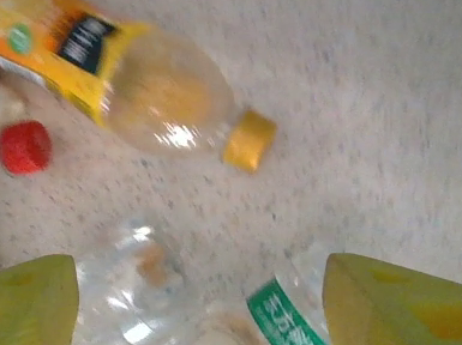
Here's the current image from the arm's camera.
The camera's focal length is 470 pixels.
(1) After a horizontal flip of the image, would the orange-juice bottle seen at (137,78) sit on the right side of the red cap seen at (25,140)?
(A) yes (B) no
Solution: B
(2) If the red cap seen at (25,140) shifted slightly right in the frame, would the horizontal distance between the red cap seen at (25,140) and the orange-juice bottle seen at (137,78) shrink?
(A) no (B) yes
Solution: B
(3) Cropping away the lower part of the picture bit by bit, which of the orange-juice bottle seen at (137,78) or the red cap seen at (25,140) is the last to remain?
(A) the red cap (B) the orange-juice bottle
Solution: B
